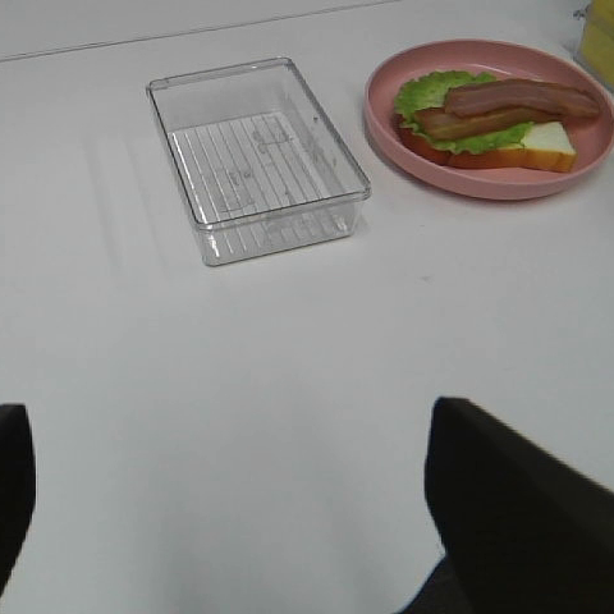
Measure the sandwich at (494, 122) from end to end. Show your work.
Actual span ≈ 14.0 cm
Opposite edges: (395, 113), (566, 129)
Apparent span = √((566 - 395)² + (129 - 113)²) = 172 px
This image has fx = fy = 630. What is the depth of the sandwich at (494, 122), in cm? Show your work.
Depth = focal length · actual span / apparent span = 630 · 14.0 / 172 = 51.3 cm
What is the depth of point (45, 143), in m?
0.572
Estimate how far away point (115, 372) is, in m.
0.415
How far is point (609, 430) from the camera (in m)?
0.383
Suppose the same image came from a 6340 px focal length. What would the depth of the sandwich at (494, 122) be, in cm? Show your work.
Depth = focal length · actual span / apparent span = 6340 · 14.0 / 172 = 516.0 cm
